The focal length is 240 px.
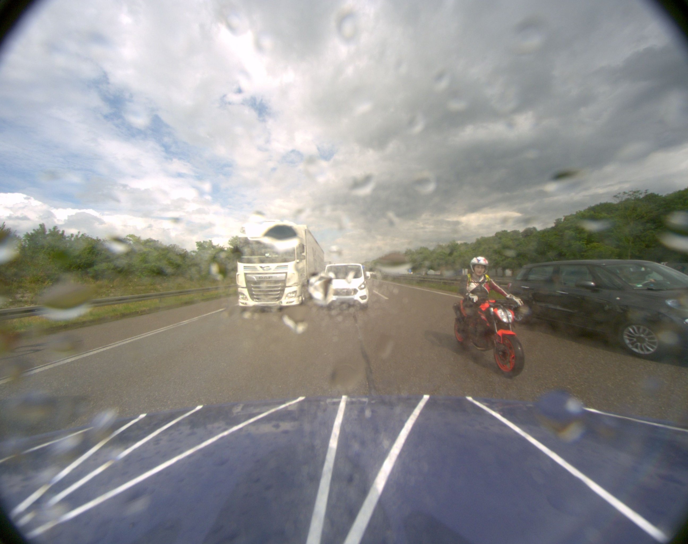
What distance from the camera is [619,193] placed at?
33.8 metres

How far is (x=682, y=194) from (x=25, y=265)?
89140 millimetres

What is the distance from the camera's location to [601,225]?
37.4 meters

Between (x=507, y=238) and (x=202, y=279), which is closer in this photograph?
(x=202, y=279)

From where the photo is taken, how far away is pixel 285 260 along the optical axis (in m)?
9.74

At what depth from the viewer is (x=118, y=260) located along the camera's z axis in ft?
62.3

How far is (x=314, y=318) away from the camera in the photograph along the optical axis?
8.89m

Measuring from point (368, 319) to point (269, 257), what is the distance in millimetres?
5940

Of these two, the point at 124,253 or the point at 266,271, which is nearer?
the point at 266,271

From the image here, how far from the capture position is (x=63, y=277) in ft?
50.1

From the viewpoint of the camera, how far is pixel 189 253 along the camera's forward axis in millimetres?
29101

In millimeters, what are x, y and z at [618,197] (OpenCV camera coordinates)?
(38974, -11011, 34441)

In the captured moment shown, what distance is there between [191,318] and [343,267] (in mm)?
6661

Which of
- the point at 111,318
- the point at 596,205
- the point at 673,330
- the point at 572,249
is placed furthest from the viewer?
the point at 596,205

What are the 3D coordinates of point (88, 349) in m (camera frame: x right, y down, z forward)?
(-6.23, 1.81, 5.85)

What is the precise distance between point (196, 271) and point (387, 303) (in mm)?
27291

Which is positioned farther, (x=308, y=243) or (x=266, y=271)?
(x=308, y=243)

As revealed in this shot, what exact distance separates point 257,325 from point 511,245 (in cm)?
6508

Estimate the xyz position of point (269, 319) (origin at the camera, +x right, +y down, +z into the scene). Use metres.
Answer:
(-2.84, 1.69, 9.08)

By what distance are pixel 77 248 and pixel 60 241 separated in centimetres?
92

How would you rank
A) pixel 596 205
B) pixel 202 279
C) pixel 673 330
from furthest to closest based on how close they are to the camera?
pixel 596 205 → pixel 202 279 → pixel 673 330

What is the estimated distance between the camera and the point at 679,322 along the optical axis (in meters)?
3.54

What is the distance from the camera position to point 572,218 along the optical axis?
40.0 meters
